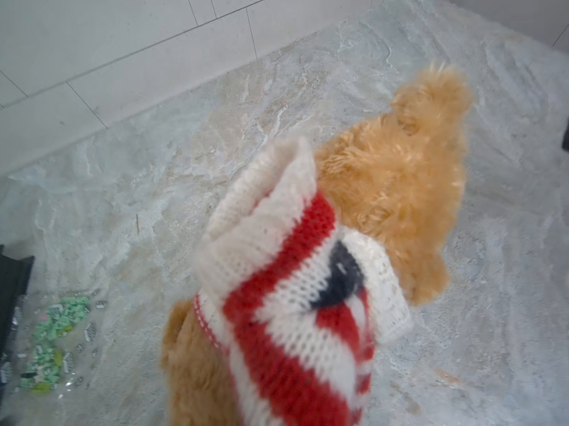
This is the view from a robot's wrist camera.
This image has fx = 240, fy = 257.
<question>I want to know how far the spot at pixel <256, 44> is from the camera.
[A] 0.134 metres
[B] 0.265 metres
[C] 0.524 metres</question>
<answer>[C]</answer>
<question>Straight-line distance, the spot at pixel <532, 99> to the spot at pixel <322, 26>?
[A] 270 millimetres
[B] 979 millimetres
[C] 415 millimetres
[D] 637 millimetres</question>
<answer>[C]</answer>
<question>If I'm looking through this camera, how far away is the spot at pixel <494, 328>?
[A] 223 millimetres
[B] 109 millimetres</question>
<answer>[A]</answer>
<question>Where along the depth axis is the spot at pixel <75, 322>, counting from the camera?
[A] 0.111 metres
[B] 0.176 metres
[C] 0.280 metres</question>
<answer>[C]</answer>
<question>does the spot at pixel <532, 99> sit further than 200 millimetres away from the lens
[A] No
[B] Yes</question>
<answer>[B]</answer>
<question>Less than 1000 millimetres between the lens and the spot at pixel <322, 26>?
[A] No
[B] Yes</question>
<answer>[B]</answer>
